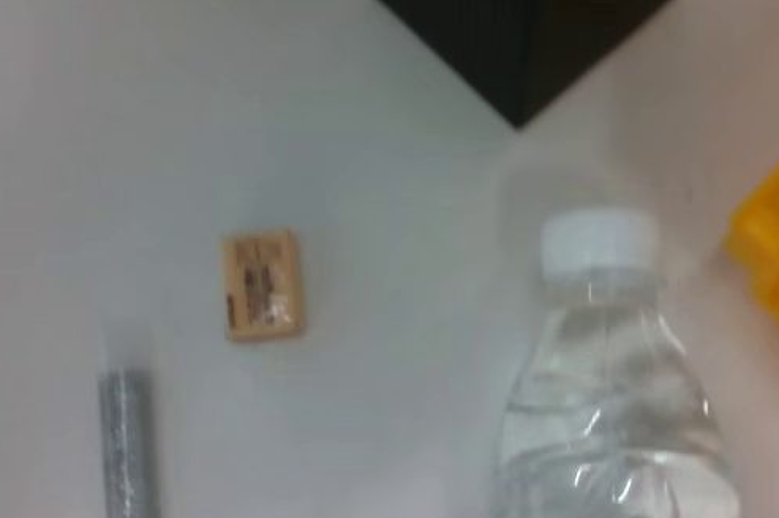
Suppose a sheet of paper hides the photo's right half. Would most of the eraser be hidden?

No.

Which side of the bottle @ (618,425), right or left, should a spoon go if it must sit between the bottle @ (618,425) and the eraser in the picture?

Left.

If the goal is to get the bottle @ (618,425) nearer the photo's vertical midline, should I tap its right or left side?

Right.

